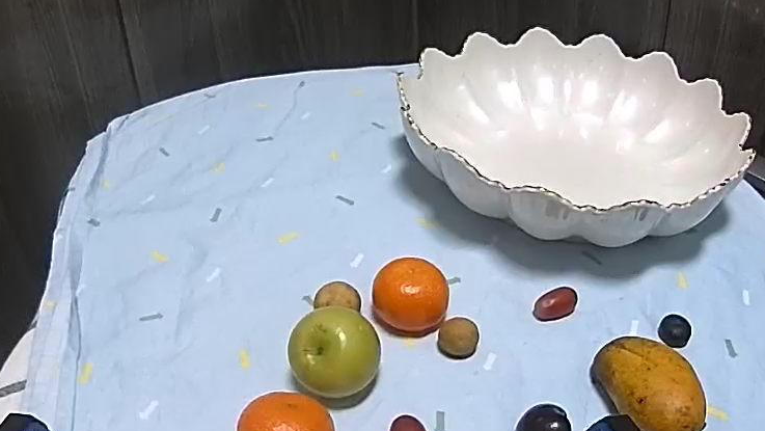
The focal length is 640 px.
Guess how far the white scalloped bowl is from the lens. Close to 0.519 meters.
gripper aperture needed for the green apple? I'd say 0.047 meters.
